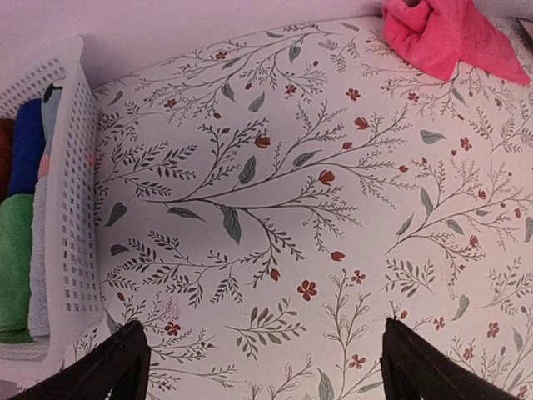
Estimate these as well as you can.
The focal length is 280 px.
If the robot turns its camera a little to the right, does the basket located at (72, 291) move toward the middle of the view? No
Sweeping your eyes across from the left edge, would the towel located at (434, 33) be seen before or after the midpoint? After
